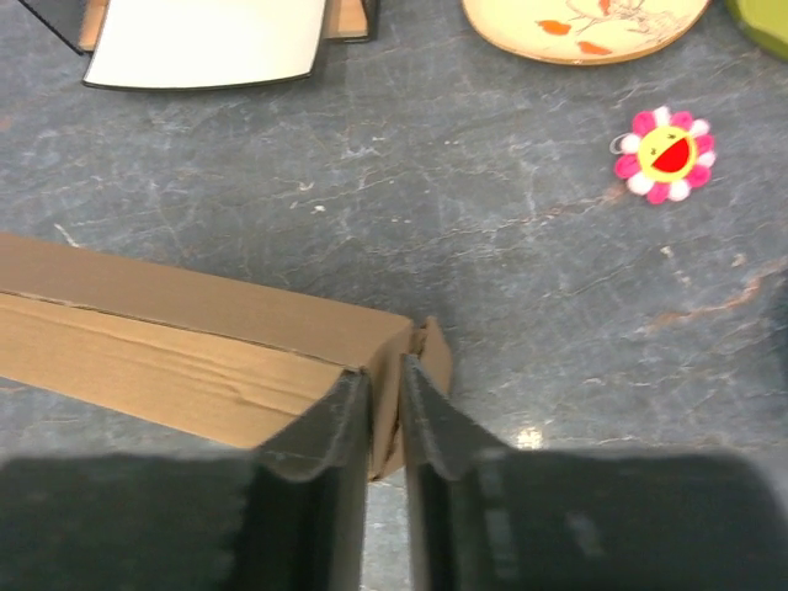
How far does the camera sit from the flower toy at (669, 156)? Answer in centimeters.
33.8cm.
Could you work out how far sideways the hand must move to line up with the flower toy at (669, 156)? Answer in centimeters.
20.0cm right.
